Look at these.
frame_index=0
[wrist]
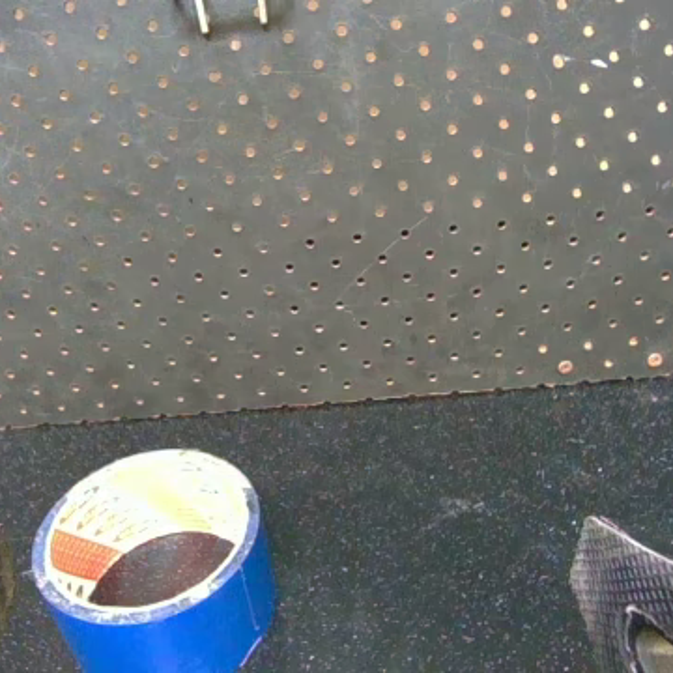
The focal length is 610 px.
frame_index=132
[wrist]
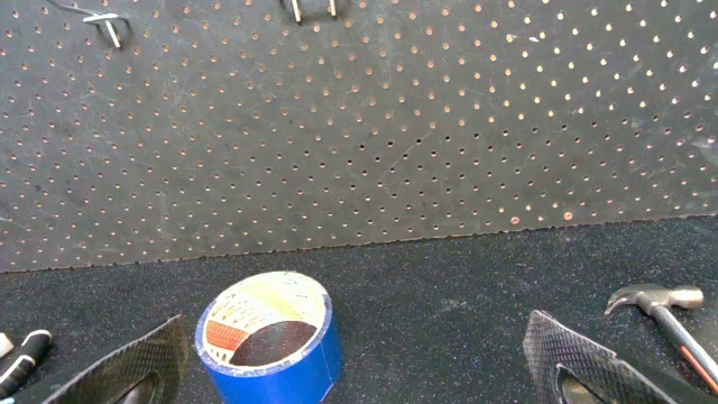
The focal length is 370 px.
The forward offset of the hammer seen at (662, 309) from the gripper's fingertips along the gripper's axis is twelve centimetres.
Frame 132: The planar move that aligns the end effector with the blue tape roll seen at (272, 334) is seven centimetres left and fifteen centimetres down.
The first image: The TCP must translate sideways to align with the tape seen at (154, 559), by seven centimetres left.
